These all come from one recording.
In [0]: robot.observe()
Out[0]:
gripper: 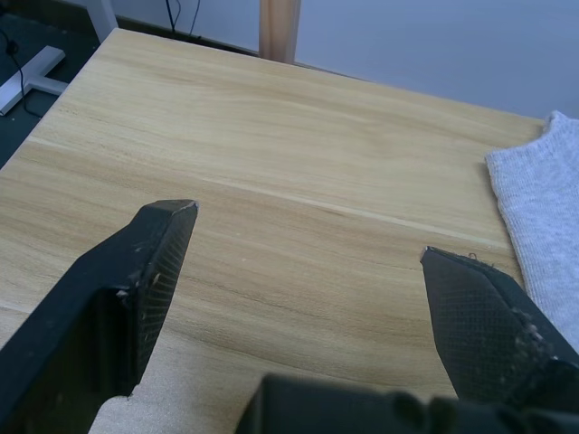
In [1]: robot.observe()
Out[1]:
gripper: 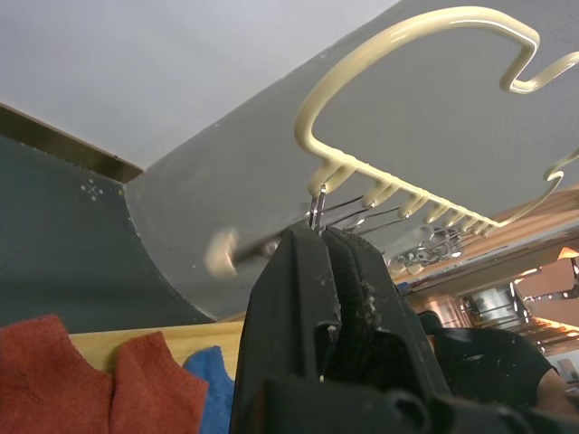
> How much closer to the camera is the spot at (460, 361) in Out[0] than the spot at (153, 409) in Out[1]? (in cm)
21.3 centimeters
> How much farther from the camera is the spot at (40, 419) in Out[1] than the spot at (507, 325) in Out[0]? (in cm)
16.6 centimeters
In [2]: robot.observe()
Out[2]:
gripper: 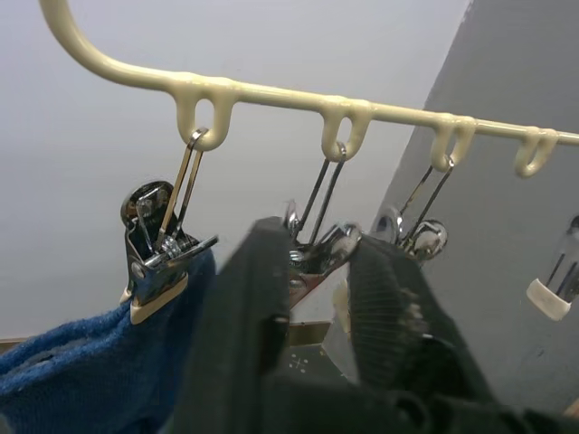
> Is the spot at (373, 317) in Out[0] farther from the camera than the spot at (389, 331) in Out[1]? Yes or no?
yes
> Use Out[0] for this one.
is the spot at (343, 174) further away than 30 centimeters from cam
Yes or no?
no
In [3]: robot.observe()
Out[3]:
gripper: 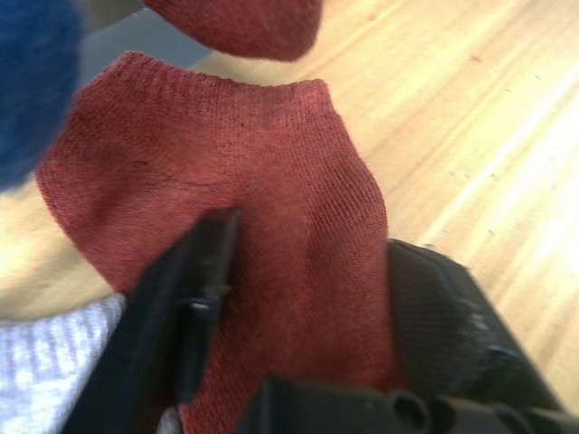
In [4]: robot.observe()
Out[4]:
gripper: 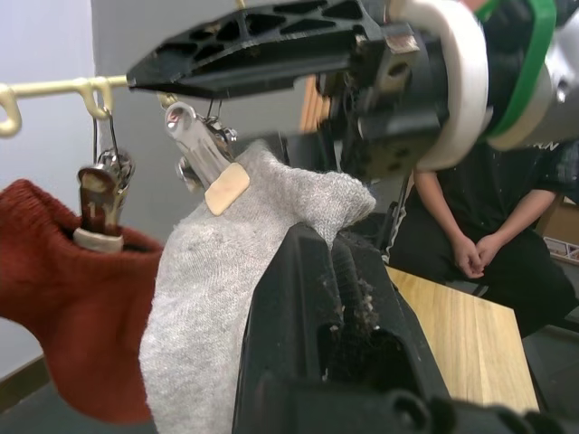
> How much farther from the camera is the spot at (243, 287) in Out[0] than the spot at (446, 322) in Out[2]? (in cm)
8.4 centimeters
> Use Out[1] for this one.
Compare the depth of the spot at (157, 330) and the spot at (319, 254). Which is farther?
the spot at (157, 330)
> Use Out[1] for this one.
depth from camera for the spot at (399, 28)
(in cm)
9.1 centimeters
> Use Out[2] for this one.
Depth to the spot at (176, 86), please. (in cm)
10.5 centimeters
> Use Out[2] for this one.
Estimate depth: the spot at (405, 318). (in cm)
6.9 centimeters
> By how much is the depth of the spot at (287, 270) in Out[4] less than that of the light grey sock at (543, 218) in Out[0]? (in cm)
10.1 centimeters
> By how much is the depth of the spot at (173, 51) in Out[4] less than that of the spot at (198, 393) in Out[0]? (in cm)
2.7 centimeters
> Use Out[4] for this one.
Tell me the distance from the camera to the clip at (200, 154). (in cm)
14.6 centimeters
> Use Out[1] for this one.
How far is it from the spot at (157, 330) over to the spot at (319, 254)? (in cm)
31.5 centimeters
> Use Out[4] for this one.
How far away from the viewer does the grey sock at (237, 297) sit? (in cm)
10.0 centimeters
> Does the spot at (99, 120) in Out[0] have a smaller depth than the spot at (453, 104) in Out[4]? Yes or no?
no
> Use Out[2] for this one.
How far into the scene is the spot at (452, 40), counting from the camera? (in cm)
82.6 centimeters
